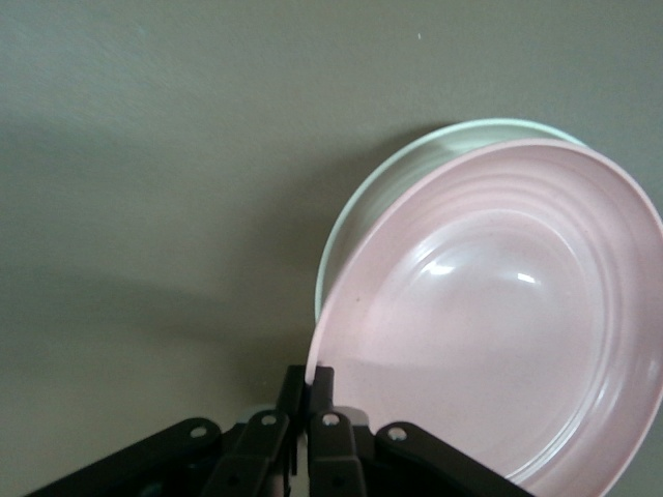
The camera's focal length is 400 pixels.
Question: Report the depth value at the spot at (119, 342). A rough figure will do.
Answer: approx. 23 cm

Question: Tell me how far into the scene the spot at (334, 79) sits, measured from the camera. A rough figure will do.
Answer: approx. 21 cm

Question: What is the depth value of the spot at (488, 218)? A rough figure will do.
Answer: approx. 17 cm

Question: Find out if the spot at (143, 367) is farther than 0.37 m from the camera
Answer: no

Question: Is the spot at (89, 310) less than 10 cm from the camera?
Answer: no

